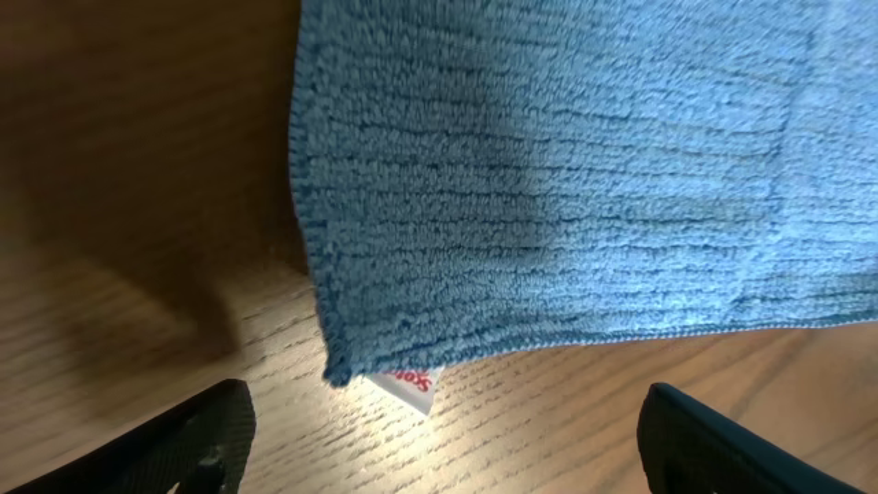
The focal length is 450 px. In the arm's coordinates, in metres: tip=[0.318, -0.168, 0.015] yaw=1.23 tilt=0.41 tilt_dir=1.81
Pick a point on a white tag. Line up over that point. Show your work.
White tag: at (409, 384)
Going straight down, the gripper lands at: (409, 358)
Gap right in the image ≈ 0.000 m
Gap up in the image ≈ -0.008 m
Image right, in the arm's axes = (cos(yaw), sin(yaw)) = (cos(1.23), sin(1.23)) = (0.334, 0.942)
Image up, in the arm's axes = (-sin(yaw), cos(yaw)) = (-0.942, 0.334)
Move = gap right · image right + gap up · image up = 0.000 · (0.334, 0.942) + (-0.008) · (-0.942, 0.334) = (0.008, -0.003) m
Goal = tip + move = (0.318, -0.168) + (0.008, -0.003) = (0.326, -0.171) m
Distance to move = √(0.008² + (-0.003)²) = 0.009 m
Lined up already (within 0.02 m)? 0.009 < 0.02, so yes
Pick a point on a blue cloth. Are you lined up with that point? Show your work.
Blue cloth: at (583, 166)
Going straight down, the gripper lands at: (409, 358)
Gap right in the image ≈ 0.050 m
Gap up in the image ≈ 0.048 m
Image right, in the arm's axes = (cos(yaw), sin(yaw)) = (cos(1.23), sin(1.23)) = (0.334, 0.942)
Image up, in the arm's axes = (-sin(yaw), cos(yaw)) = (-0.942, 0.334)
Move = gap right · image right + gap up · image up = 0.050 · (0.334, 0.942) + 0.048 · (-0.942, 0.334) = (-0.029, 0.063) m
Goal = tip + move = (0.318, -0.168) + (-0.029, 0.063) = (0.289, -0.105) m
Distance to move = √((-0.029)² + 0.063²) = 0.069 m
Lined up (within 0.02 m)? 0.069 ≥ 0.02, so no
